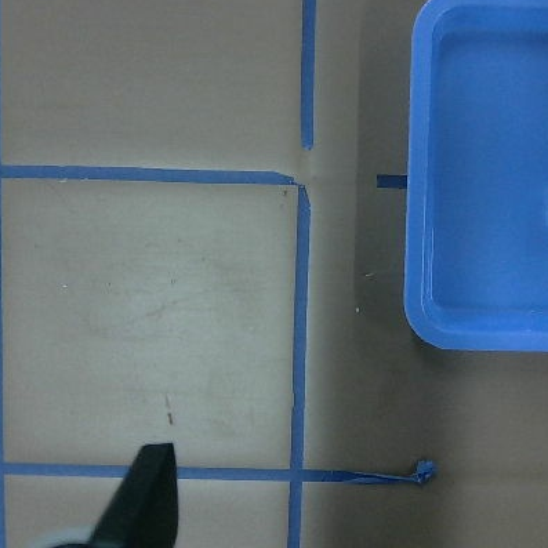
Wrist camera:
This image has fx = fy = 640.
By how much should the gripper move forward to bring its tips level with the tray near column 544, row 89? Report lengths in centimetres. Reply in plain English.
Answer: Projected onto the approach axis, the distance from the fingertips to the tray comes to 35.0cm.
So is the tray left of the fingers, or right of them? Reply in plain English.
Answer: In the photo, the tray is found to the right of the gripper.
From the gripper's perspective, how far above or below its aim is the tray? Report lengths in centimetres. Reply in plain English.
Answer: In the tool frame, the up-or-down offset from the tool line to the tray is 11.9cm up.
